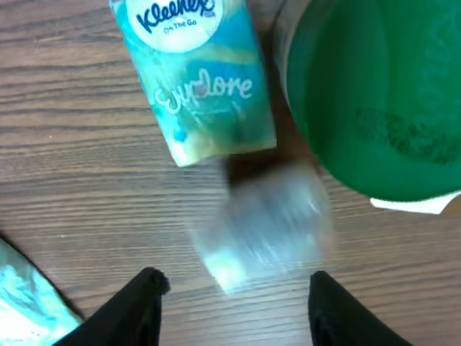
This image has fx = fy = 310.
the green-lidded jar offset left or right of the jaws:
4.2 centimetres right
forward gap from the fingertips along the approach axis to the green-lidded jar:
0.5 centimetres
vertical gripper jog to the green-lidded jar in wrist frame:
6.1 centimetres up
